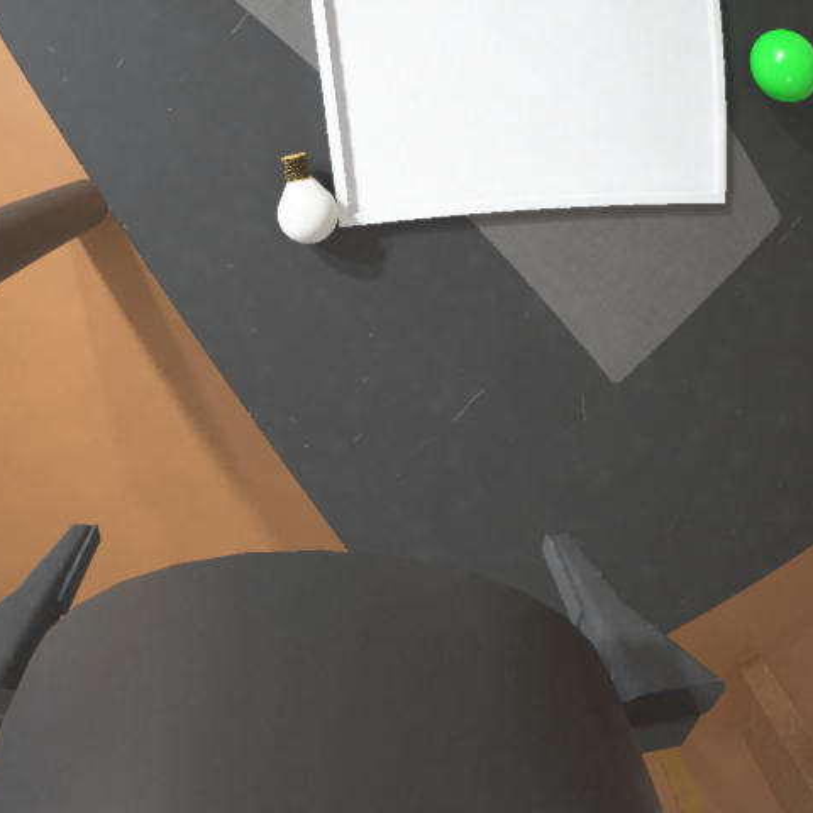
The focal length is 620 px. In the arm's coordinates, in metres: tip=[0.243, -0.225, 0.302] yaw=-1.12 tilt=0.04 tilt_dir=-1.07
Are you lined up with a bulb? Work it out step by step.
Bulb: at (305, 204)
Going straight down, the gripper lands at: (310, 239)
Offset right in the picture ≈ -0.004 m
Offset up in the picture ≈ 0.030 m
Picture right, in the arm's axes = (cos(yaw), sin(yaw)) = (cos(-1.12), sin(-1.12)) = (0.436, -0.900)
Picture up, in the arm's axes = (-sin(yaw), cos(yaw)) = (0.900, 0.436)
Move = offset right * picture right + offset up * picture up = -0.004 * (0.436, -0.900) + 0.030 * (0.900, 0.436) = (0.025, 0.017) m
Goal = tip + move = (0.243, -0.225) + (0.025, 0.017) = (0.268, -0.208) m
Distance to move = sqrt(0.025^2 + 0.017^2) = 0.030 m
Lined up (within 0.02 m)? 0.030 >= 0.02, so no
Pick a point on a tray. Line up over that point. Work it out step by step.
Tray: at (520, 104)
Going straight down, the gripper lands at: (310, 239)
Offset right in the picture ≈ 0.139 m
Offset up in the picture ≈ 0.103 m
Picture right, in the arm's axes = (cos(yaw), sin(yaw)) = (cos(-1.12), sin(-1.12)) = (0.436, -0.900)
Picture up, in the arm's axes = (-sin(yaw), cos(yaw)) = (0.900, 0.436)
Move = offset right * picture right + offset up * picture up = 0.139 * (0.436, -0.900) + 0.103 * (0.900, 0.436) = (0.153, -0.080) m
Goal = tip + move = (0.243, -0.225) + (0.153, -0.080) = (0.396, -0.305) m
Distance to move = sqrt(0.153^2 + (-0.080)^2) = 0.173 m
Lined up before moving (within 0.02 m)? 0.173 >= 0.02, so no
